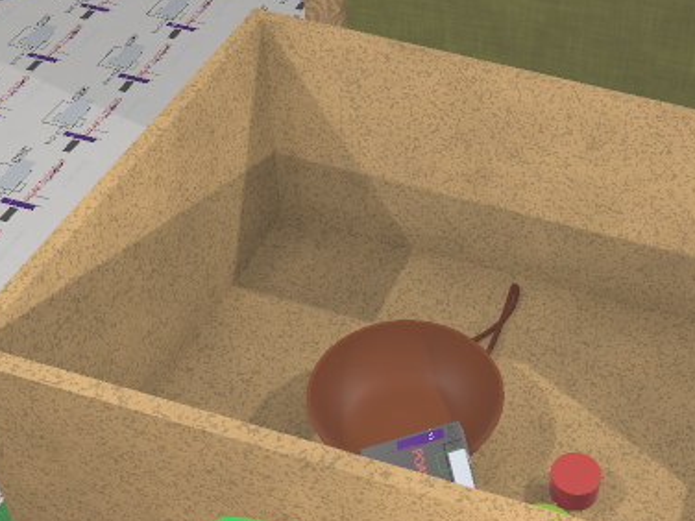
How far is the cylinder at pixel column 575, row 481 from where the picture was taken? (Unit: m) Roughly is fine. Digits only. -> 0.85
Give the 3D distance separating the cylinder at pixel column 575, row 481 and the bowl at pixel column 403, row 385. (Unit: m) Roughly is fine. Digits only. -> 0.17
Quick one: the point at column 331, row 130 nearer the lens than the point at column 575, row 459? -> No
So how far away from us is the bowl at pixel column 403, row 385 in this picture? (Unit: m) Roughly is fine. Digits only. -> 0.94
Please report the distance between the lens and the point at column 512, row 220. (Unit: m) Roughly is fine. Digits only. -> 1.00
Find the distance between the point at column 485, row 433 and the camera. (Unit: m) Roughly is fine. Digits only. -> 0.87
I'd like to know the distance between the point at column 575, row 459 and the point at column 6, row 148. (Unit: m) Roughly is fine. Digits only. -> 2.03
